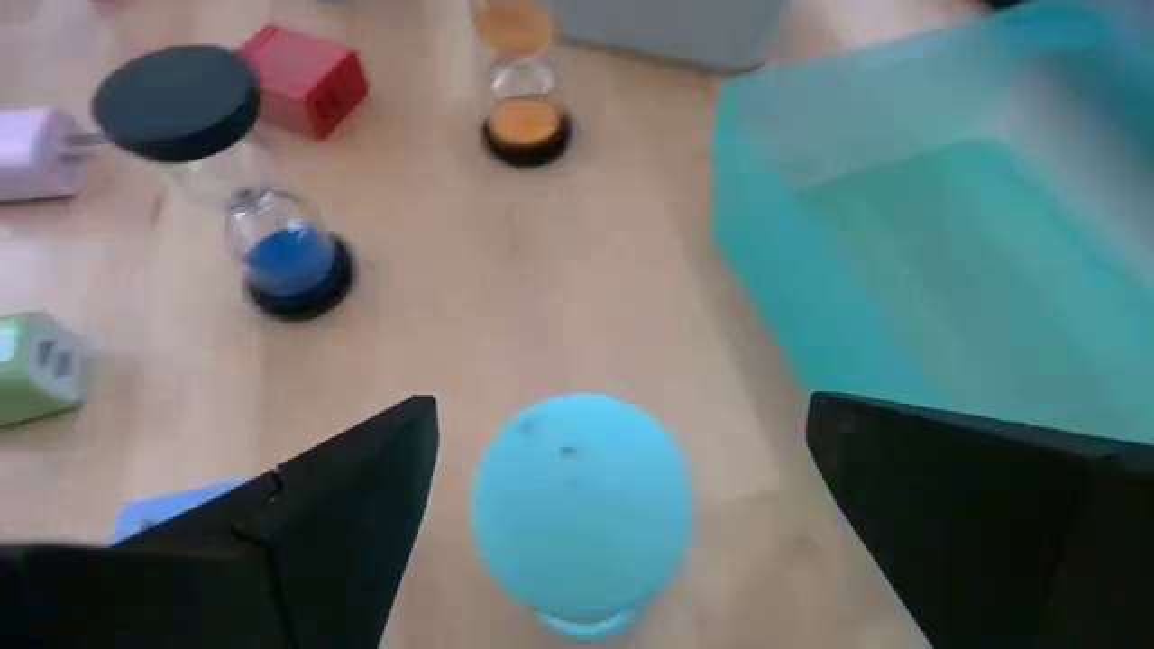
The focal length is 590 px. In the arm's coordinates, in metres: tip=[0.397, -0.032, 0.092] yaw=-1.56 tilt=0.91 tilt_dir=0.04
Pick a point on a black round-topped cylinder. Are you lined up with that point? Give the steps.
Black round-topped cylinder: at (177, 100)
Spot straight below the gripper: (628, 440)
Gap right in the picture ~ -0.128 m
Gap up in the picture ~ 0.103 m
Picture right, in the arm's axes = (cos(yaw), sin(yaw)) = (cos(-1.56), sin(-1.56)) = (0.011, -1.000)
Picture up, in the arm's axes = (-sin(yaw), cos(yaw)) = (1.000, 0.011)
Move = gap right * picture right + gap up * picture up = -0.128 * (0.011, -1.000) + 0.103 * (1.000, 0.011) = (0.102, 0.129) m
New position = tip + move = (0.397, -0.032) + (0.102, 0.129) = (0.499, 0.097) m
Length of the move = sqrt(0.102**2 + 0.129**2) = 0.164 m
Lined up (within 0.02 m)? 0.164 >= 0.02, so no
